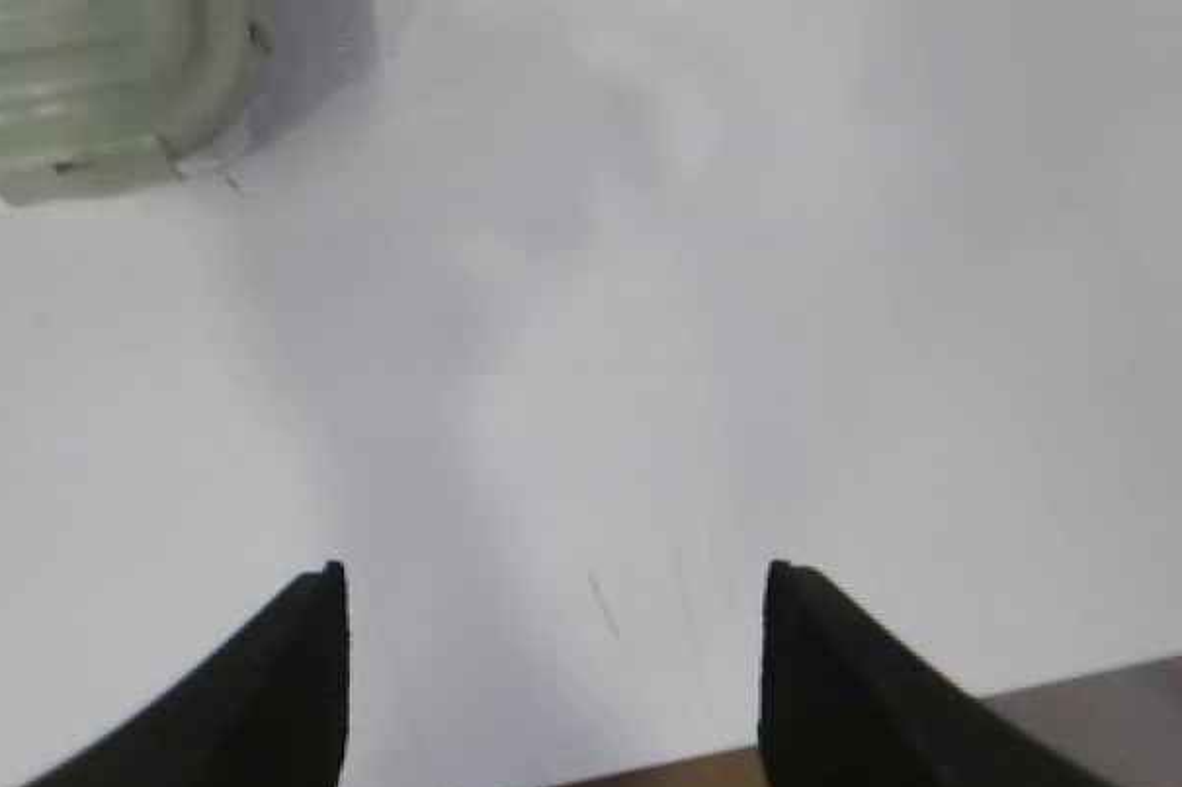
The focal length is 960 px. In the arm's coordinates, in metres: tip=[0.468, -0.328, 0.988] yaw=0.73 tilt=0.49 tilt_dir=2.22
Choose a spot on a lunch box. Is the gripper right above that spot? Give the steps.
Lunch box: at (90, 88)
Spot straight below the gripper: (515, 548)
Gap right in the picture ≈ -0.111 m
Gap up in the picture ≈ 0.122 m
Picture right, in the arm's axes = (cos(yaw), sin(yaw)) = (cos(0.73), sin(0.73)) = (0.745, 0.667)
Picture up, in the arm's axes = (-sin(yaw), cos(yaw)) = (-0.667, 0.745)
Move = gap right × picture right + gap up × picture up = -0.111 × (0.745, 0.667) + 0.122 × (-0.667, 0.745) = (-0.164, 0.017) m
Goal = tip + move = (0.468, -0.328) + (-0.164, 0.017) = (0.304, -0.311) m
Distance to move = √((-0.164)² + 0.017²) = 0.165 m
Lined up (within 0.02 m)? 0.165 ≥ 0.02, so no
